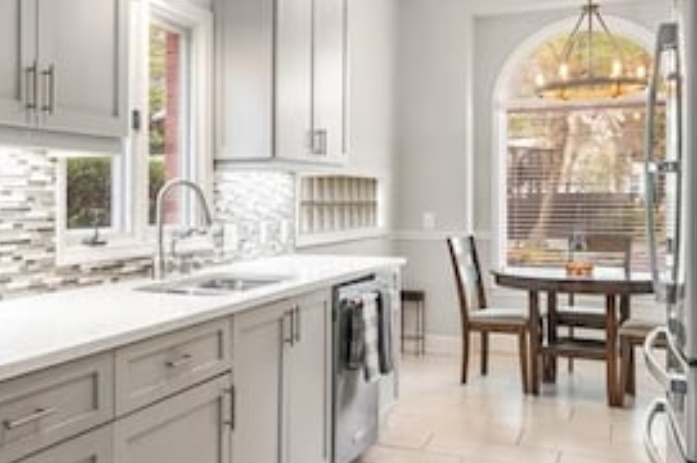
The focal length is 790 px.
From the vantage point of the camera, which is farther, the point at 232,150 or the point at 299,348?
the point at 232,150

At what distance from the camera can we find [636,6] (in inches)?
255

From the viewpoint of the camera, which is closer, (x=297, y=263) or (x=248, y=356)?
(x=248, y=356)

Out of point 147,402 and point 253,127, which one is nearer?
point 147,402

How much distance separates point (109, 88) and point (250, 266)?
5.51 feet

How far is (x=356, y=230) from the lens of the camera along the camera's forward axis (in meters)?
5.90

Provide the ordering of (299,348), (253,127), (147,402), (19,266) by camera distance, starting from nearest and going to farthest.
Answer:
(147,402) → (19,266) → (299,348) → (253,127)

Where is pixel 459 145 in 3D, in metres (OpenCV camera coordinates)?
(0.87, -0.72, 6.82)

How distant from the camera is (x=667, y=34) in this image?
245 cm

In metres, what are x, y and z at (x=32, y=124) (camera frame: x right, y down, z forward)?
(-0.85, -0.29, 2.00)

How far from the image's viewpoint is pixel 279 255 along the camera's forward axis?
448 centimetres

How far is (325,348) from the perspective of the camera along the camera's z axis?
3.32 meters

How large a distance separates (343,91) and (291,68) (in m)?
0.74

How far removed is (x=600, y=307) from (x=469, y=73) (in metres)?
2.13

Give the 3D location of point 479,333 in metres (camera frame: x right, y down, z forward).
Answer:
(0.92, 0.75, 6.15)

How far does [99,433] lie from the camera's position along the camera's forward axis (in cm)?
180

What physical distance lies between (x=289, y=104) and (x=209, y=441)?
1945 millimetres

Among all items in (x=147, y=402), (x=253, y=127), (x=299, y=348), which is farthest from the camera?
(x=253, y=127)

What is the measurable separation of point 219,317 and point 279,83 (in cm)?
165

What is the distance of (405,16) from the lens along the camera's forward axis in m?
6.93

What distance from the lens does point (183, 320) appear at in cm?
216

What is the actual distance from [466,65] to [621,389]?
2.91 m

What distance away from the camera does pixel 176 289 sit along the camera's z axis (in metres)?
2.83
